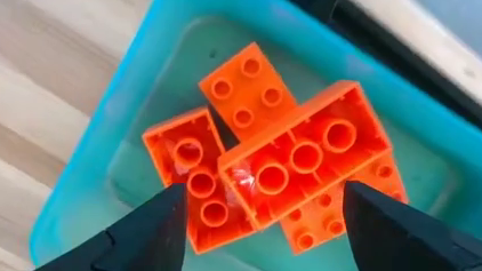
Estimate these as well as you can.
Operator: Which lateral direction increases the gripper's distance from the block @ (299, 157)?
A) left
B) right
Robot: A)
Operator: So if the arm pushes the gripper 90 millimetres forward, do the fingertips end up past the block @ (299, 157) or not?
A) No
B) Yes
Robot: B)
